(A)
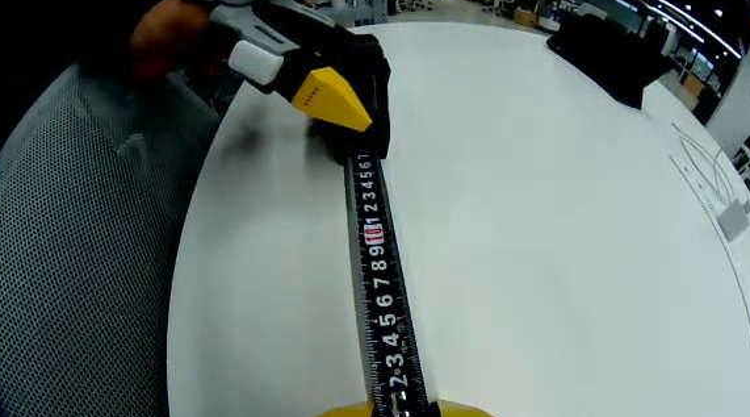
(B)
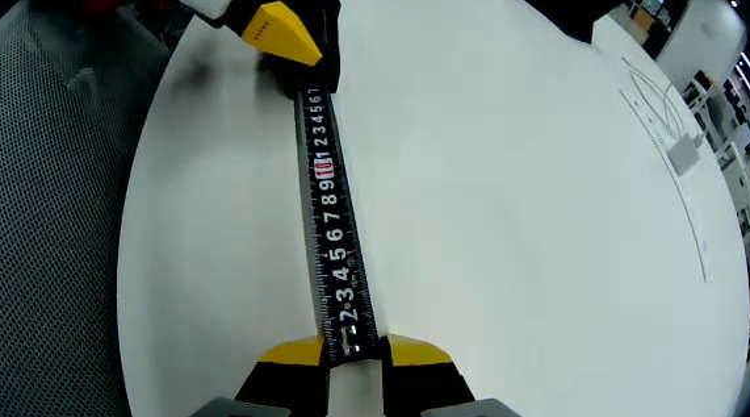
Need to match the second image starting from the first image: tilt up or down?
down
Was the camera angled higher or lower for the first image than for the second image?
higher
